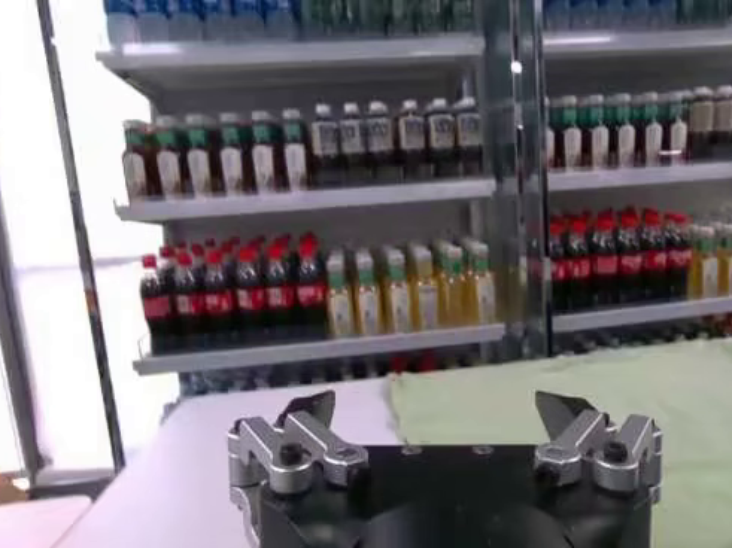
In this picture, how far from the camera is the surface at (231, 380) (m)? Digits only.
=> 1.370
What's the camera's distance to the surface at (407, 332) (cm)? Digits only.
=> 119.7
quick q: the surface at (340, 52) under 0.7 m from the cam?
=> Nope.
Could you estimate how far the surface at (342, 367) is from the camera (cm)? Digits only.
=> 139.3
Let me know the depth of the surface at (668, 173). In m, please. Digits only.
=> 1.167
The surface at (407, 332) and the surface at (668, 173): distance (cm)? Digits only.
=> 76.3
